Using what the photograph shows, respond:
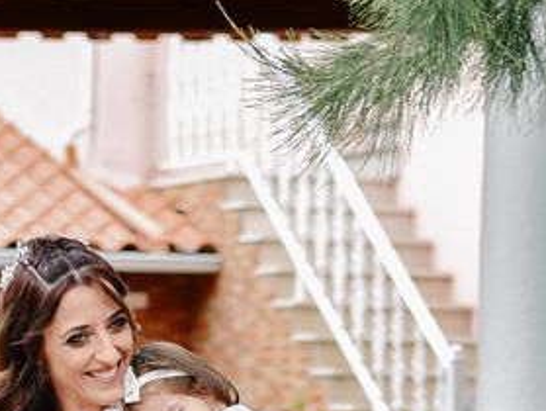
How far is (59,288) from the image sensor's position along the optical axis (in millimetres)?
4898

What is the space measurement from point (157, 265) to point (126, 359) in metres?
12.0

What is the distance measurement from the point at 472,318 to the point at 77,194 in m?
3.11

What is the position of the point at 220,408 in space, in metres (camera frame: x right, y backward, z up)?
(-0.11, -5.21, -0.43)

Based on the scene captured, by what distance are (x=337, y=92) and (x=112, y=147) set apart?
558 inches

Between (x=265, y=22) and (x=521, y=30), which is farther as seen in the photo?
(x=265, y=22)

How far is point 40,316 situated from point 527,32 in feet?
4.38

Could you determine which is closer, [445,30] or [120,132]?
[445,30]

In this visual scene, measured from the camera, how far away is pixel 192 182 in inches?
687

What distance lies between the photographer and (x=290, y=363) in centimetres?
1599

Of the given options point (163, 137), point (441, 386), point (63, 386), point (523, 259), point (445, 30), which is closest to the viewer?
point (445, 30)

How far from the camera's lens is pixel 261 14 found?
38.2ft

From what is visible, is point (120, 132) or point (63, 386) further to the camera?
point (120, 132)

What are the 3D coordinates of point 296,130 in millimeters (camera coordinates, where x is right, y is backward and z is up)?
(40, -4209, 128)

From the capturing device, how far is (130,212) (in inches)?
688

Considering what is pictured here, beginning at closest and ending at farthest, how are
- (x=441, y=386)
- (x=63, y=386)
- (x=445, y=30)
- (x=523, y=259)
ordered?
1. (x=445, y=30)
2. (x=63, y=386)
3. (x=523, y=259)
4. (x=441, y=386)

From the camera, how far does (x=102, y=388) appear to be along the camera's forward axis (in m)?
4.85

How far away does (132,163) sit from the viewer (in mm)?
18282

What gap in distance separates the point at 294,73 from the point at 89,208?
13175 mm

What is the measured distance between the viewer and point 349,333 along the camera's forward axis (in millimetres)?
15668

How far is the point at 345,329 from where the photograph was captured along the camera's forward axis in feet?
51.0

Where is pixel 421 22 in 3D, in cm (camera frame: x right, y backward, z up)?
(23, -390, 29)

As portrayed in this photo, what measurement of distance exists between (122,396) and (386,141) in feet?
3.23
